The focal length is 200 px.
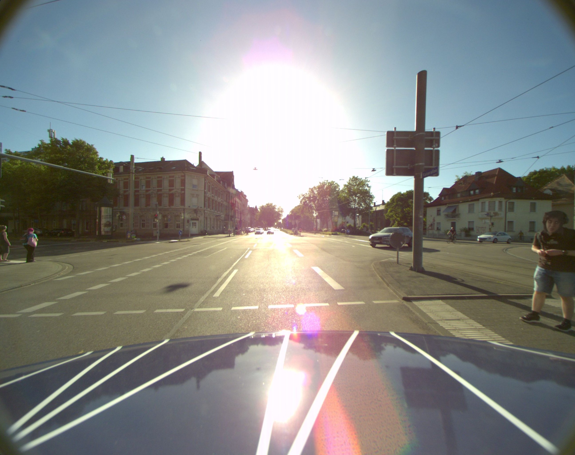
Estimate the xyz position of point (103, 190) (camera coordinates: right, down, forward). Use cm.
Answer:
(-2649, -566, 2888)

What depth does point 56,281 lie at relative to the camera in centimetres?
657

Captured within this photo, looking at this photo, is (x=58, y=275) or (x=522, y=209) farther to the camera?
(x=522, y=209)

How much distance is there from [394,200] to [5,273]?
62563 mm

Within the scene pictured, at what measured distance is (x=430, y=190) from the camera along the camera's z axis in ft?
176

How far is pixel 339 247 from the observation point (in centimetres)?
1570

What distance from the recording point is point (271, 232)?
49791mm

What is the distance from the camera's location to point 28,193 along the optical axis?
25.9 metres

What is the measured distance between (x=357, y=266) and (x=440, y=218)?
1921 inches

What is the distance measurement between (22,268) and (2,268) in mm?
957

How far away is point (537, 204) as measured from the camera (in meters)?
35.1

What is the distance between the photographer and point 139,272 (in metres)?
7.81

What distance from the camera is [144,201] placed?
3710cm

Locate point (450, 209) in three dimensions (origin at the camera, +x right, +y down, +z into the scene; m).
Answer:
(33.14, -4.06, 41.32)

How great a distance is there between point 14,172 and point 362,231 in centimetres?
6349

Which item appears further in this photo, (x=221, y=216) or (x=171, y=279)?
(x=221, y=216)

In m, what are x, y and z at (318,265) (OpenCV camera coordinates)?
(1.26, 1.49, 8.48)

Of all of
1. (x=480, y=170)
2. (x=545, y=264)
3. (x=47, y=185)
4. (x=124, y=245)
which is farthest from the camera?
(x=480, y=170)

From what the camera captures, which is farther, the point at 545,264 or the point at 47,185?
the point at 47,185

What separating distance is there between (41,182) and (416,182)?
3573 centimetres

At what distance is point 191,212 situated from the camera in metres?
35.3

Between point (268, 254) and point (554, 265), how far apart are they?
10.5 m

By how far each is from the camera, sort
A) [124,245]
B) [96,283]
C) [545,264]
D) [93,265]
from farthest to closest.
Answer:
[124,245] → [93,265] → [96,283] → [545,264]
